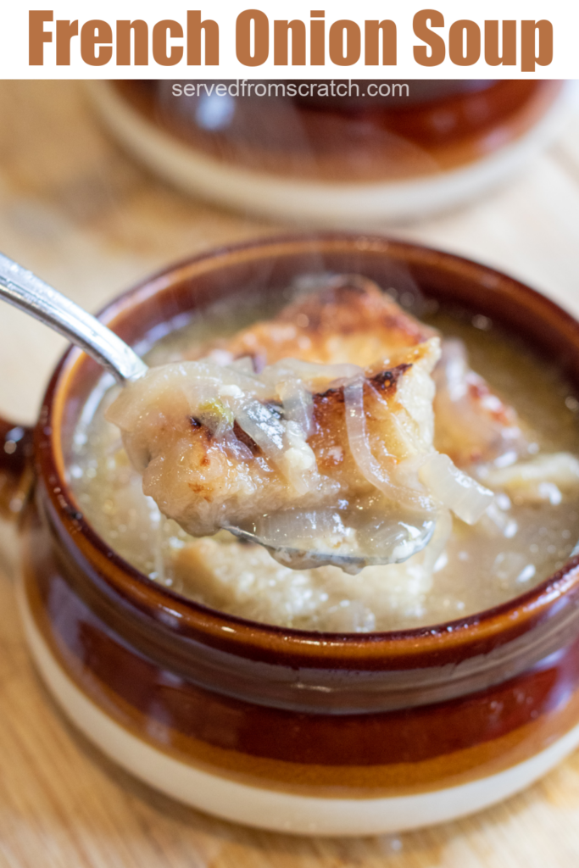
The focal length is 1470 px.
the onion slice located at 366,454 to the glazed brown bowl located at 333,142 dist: 5.8 inches.
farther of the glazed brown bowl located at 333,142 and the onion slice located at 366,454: The glazed brown bowl.
